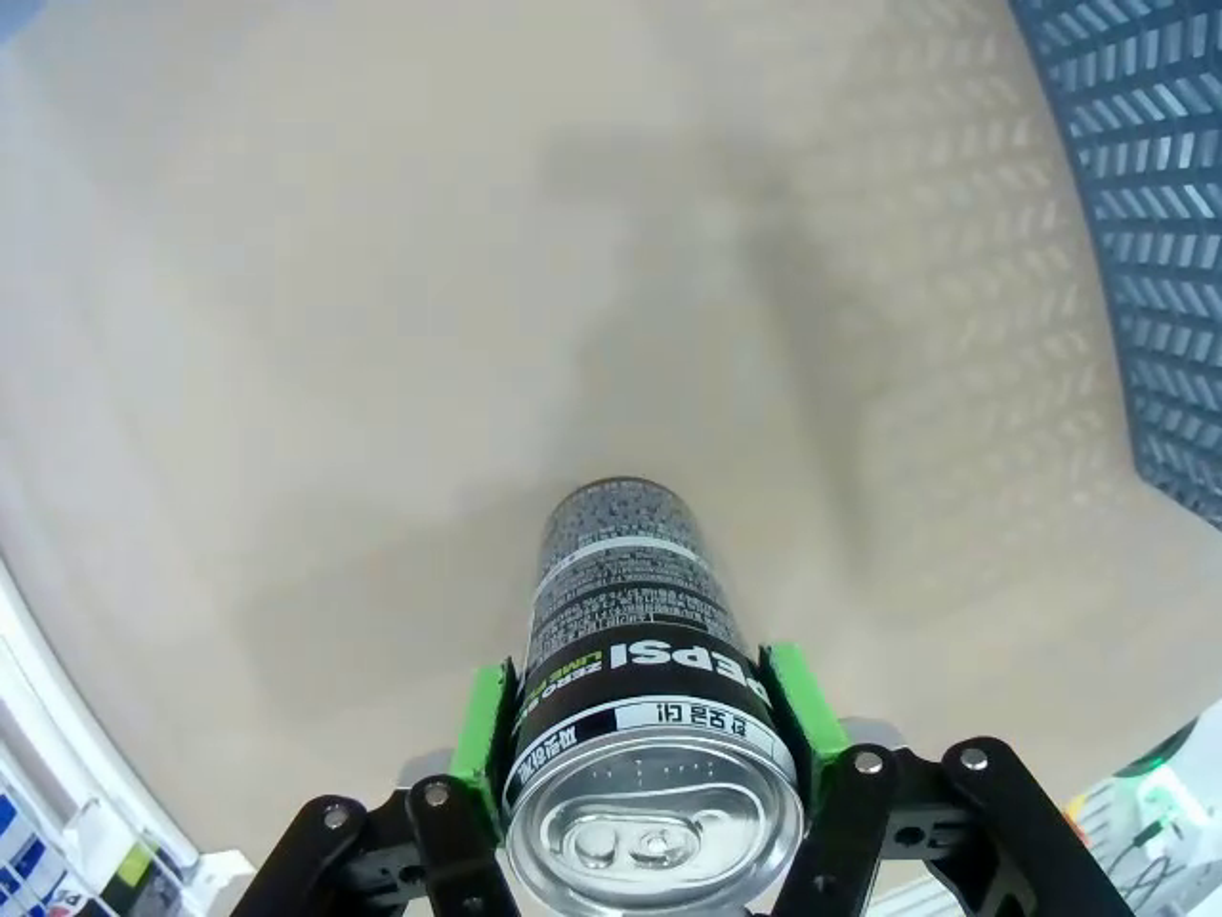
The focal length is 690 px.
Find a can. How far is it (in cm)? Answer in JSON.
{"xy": [652, 797], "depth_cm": 10.5}
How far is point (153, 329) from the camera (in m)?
0.223
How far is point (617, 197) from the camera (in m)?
0.219
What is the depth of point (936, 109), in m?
0.210
